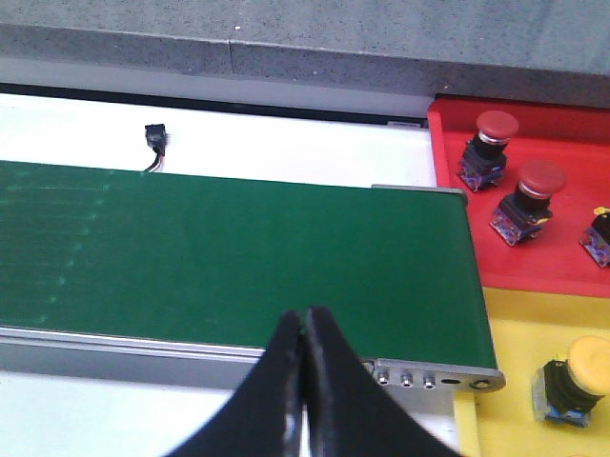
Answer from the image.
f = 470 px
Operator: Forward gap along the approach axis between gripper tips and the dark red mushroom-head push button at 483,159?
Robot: Approximately 35cm
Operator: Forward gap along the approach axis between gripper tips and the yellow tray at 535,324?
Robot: Approximately 23cm
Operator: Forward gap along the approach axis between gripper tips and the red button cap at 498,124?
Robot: Approximately 34cm
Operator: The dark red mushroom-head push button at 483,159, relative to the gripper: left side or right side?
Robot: Right
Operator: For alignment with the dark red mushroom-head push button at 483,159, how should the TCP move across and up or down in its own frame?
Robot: Right by 17cm, down by 4cm
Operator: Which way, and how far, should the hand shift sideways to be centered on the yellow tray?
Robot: Right by 18cm
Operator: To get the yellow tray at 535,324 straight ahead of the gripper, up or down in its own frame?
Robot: Down
